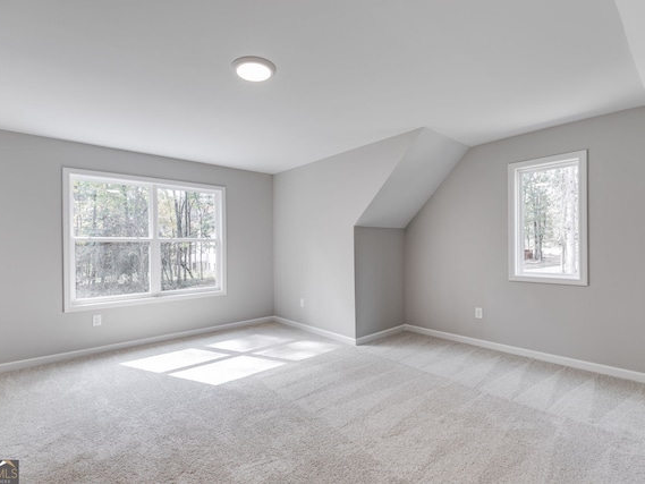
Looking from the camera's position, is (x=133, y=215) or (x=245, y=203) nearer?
(x=133, y=215)

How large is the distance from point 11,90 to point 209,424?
2823mm

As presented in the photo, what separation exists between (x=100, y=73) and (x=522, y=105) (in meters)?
3.28

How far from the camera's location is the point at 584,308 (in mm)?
3262

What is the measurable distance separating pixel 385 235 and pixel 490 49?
2.67 metres

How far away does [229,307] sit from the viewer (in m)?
4.77

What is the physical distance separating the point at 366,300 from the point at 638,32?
10.5 feet

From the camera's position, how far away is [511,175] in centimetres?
371

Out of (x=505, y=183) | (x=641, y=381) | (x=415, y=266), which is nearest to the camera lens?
(x=641, y=381)

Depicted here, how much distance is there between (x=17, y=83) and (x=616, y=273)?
16.6 ft

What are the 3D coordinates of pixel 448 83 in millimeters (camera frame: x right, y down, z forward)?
(915, -1161, 2462)

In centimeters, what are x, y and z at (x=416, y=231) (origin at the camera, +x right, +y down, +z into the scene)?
(128, -14, 460)

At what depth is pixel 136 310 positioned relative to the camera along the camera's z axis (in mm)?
3944

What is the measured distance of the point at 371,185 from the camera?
3.83 metres

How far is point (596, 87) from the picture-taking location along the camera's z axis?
2.60m

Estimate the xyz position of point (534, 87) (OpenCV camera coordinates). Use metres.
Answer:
(1.60, -1.17, 2.57)

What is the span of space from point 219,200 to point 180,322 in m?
1.77

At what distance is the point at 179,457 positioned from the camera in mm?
1905

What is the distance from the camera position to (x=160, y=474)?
176 cm

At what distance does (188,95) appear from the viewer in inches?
99.4

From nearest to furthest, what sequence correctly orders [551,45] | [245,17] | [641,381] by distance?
[245,17] → [551,45] → [641,381]

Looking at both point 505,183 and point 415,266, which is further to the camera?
point 415,266

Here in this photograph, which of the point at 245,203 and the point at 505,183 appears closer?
the point at 505,183
